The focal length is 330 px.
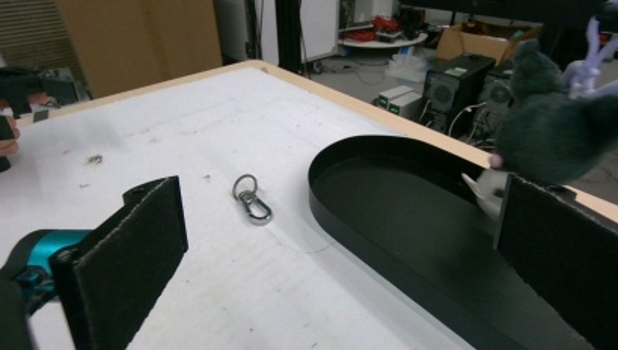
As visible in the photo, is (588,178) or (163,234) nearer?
(163,234)

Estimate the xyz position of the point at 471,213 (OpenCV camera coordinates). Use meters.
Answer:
(0.156, 0.037, 0.316)

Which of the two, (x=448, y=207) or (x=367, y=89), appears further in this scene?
(x=367, y=89)

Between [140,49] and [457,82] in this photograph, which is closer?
[457,82]

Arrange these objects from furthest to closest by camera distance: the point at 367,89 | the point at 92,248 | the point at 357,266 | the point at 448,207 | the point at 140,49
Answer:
the point at 367,89, the point at 140,49, the point at 448,207, the point at 357,266, the point at 92,248

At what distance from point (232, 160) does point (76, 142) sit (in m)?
0.231

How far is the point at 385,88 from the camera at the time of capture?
2.361m

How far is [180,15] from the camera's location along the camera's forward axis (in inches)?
69.08

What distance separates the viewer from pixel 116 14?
159.7 cm

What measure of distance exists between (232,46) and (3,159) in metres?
2.152

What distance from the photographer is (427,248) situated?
283 millimetres

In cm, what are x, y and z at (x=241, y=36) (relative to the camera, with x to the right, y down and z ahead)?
(-45.5, -93.7, 221.1)

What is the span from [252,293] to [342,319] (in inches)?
2.78

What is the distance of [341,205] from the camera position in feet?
1.074

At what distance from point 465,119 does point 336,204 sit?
1537 millimetres

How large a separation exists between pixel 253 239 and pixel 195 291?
6.7 centimetres

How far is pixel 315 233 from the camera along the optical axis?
30.0cm

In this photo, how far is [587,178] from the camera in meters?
1.443

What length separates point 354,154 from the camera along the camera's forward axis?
1.278ft

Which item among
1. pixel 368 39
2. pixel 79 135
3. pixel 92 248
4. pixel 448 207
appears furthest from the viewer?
pixel 368 39

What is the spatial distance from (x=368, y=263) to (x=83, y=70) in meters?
1.934

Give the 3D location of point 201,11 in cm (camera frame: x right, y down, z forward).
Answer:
(-60.2, -91.4, 181.0)

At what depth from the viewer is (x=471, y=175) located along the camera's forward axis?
1.101ft
